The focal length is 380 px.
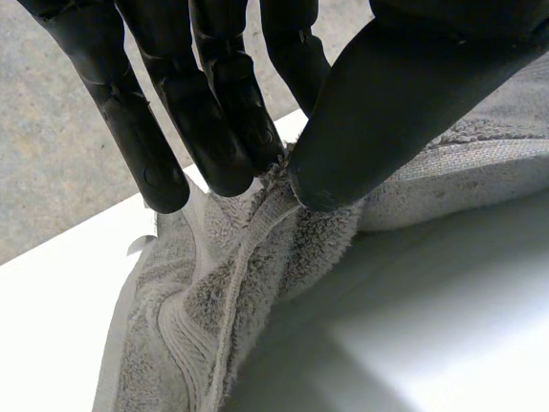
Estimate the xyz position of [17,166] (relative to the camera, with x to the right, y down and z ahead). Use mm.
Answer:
(-412, -63, 595)

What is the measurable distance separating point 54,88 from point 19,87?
0.048m

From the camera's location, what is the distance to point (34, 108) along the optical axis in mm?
587

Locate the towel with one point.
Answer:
[215, 292]

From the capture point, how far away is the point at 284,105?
30.23 inches

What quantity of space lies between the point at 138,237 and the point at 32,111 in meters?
0.304

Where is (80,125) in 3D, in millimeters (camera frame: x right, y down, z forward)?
(-323, -134, 620)

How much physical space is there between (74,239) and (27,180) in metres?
0.133

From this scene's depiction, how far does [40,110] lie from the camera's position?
590mm

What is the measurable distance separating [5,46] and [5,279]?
1.137ft

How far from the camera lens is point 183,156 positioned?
699 mm

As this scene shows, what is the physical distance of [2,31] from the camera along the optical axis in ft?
1.795

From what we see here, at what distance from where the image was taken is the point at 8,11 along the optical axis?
0.544 meters

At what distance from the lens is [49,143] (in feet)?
1.988

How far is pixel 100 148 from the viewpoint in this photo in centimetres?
64.1
